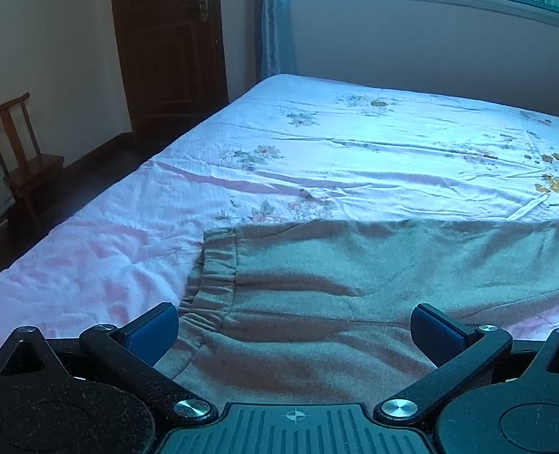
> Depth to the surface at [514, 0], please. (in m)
The depth is 1.166 meters.
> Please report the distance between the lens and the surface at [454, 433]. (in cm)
5.0 centimeters from the camera.
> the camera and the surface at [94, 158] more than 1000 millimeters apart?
Yes.
